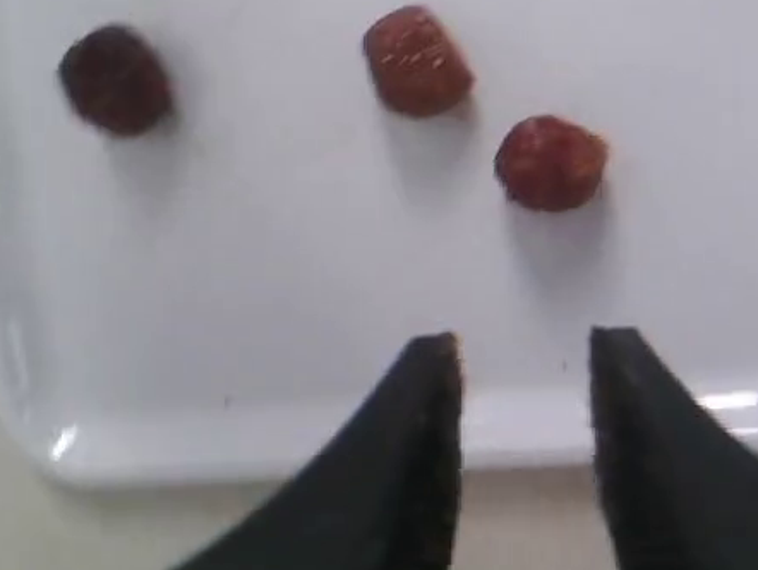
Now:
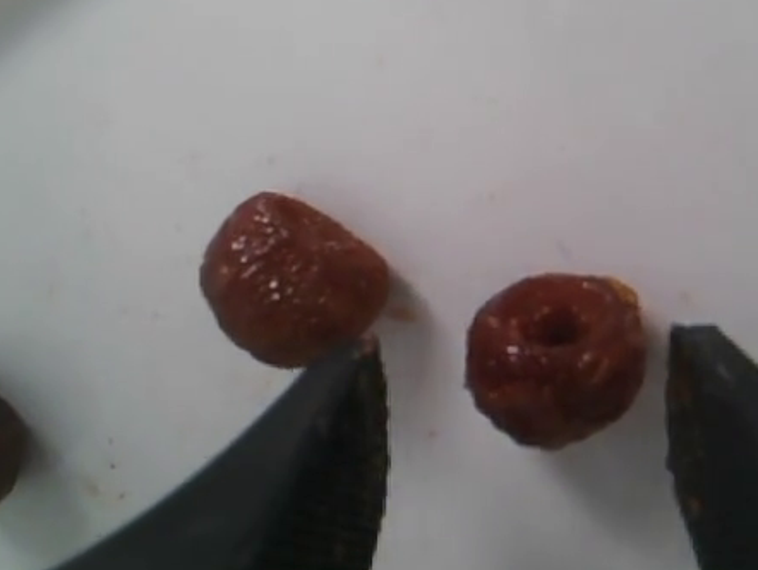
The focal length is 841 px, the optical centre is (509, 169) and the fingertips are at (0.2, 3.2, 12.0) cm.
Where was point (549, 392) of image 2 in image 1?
[545, 183]
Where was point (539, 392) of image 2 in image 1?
[539, 182]
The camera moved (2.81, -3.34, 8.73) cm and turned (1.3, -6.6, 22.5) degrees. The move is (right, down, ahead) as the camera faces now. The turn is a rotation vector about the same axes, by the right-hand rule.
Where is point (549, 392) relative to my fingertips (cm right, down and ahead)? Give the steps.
Same point in image 1: (545, 183)
Lens distortion: small
Corrected for the turn = (545, 183) rotated by (-1.3, 6.6, -22.5) degrees = (647, 168)
Shift in y = 168 − 392 = -224 px
Pixels from centre = 168 − 169 = -1 px
Depth = (focal length × move down − pixels from centre × move ahead) / shift = (841 × (-3.34) − (-1) × 8.73) / (-224) = (-2808.94 − (-8.73)) / (-224) = -2800.21 / (-224) = 12.5 cm
Right of the camera = (x − centre x) × depth / focal length = (549 − 509) × 12.5 / 841 = 0.6 cm
Down from the camera = (y − centre y) × depth / focal length = (392 − 169) × 12.5 / 841 = 3.3 cm
Offset = (right, down, depth) − fingertips = (0.6, 3.3, 12.5) − (0.2, 3.2, 12.0) = (0.4, 0.1, 0.5) cm
Between the fingers? yes
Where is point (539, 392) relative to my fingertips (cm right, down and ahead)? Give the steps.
Same point in image 1: (539, 182)
Lens distortion: small
Corrected for the turn = (539, 182) rotated by (-1.3, 6.6, -22.5) degrees = (641, 169)
Shift in y = 169 − 392 = -223 px
Pixels from centre = 169 − 169 = 0 px
Depth = (focal length × move down − pixels from centre × move ahead) / shift = (841 × (-3.34) − 0 × 8.73) / (-223) = (-2808.94 − 0) / (-223) = -2808.94 / (-223) = 12.6 cm
Right of the camera = (x − centre x) × depth / focal length = (539 − 509) × 12.6 / 841 = 0.4 cm
Down from the camera = (y − centre y) × depth / focal length = (392 − 169) × 12.6 / 841 = 3.3 cm
Offset = (right, down, depth) − fingertips = (0.4, 3.3, 12.6) − (0.2, 3.2, 12.0) = (0.2, 0.1, 0.6) cm
Between the fingers? maybe
